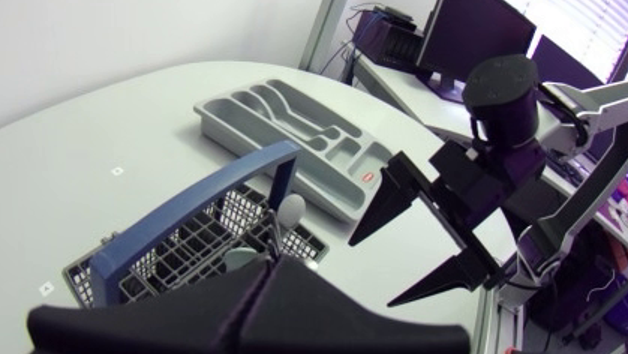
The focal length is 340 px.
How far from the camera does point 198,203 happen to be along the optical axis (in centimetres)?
20.3

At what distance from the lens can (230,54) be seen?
3.452 ft

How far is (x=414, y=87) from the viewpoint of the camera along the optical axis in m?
1.39

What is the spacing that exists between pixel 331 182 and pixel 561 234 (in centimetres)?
40.7

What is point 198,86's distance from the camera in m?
0.78

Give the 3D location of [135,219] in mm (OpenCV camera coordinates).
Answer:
(-247, 60, 425)

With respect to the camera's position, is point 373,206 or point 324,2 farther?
point 324,2

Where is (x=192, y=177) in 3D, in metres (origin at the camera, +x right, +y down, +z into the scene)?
(-0.197, 0.001, 0.528)

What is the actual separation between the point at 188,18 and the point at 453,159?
2.640 ft

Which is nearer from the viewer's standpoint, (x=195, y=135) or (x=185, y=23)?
(x=195, y=135)

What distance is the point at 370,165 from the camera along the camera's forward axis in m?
0.74

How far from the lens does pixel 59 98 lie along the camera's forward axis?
55.8cm

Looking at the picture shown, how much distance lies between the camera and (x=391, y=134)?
2.996 feet

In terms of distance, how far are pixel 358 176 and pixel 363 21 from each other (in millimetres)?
1080

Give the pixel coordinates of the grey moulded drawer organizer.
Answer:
(275,110)

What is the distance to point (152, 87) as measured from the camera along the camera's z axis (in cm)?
70.3

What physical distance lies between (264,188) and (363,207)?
0.17 meters

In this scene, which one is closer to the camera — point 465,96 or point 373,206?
point 465,96
